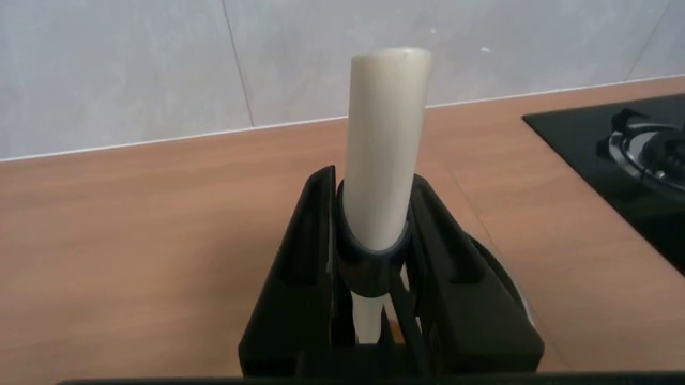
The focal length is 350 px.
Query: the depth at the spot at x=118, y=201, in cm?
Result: Somewhere near 50.8 cm.
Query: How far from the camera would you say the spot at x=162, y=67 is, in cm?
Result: I'd estimate 57.1 cm.
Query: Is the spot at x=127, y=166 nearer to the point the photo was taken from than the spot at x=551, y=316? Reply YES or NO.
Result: NO
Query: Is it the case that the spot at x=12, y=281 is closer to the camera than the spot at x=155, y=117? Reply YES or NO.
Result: YES
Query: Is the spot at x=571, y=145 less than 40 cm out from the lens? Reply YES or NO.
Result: NO
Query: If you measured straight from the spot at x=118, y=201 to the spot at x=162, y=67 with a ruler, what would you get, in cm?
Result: The distance is about 23.3 cm.
